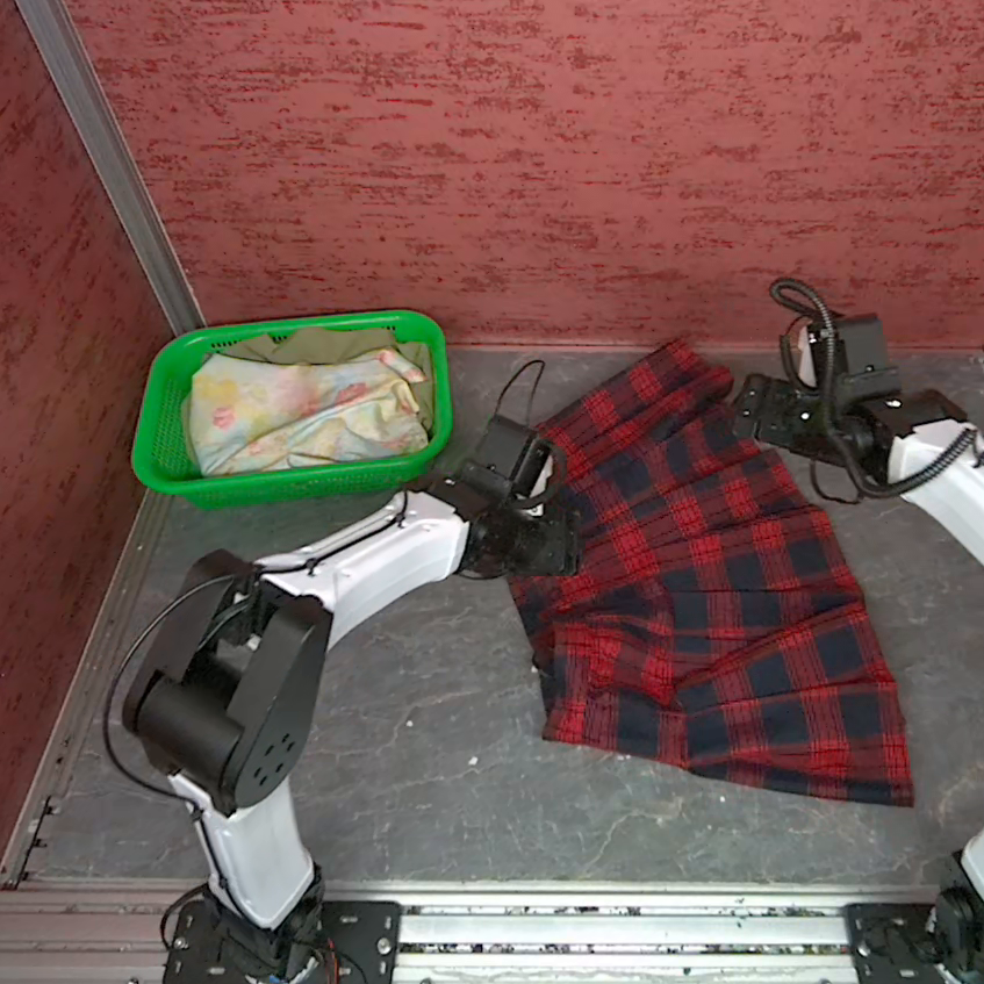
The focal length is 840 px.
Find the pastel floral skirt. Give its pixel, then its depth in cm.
(340, 404), 106.8 cm
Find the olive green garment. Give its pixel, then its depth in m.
(303, 346), 1.132 m
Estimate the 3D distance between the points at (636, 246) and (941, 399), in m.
0.54
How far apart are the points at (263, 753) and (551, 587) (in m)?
0.52
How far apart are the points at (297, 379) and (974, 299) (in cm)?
95.6
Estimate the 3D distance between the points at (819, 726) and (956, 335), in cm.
69.7
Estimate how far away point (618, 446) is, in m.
1.06
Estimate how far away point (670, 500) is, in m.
1.02
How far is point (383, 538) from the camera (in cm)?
59.5
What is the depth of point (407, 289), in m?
1.19
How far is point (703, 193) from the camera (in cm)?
106.3
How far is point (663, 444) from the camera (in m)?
1.06
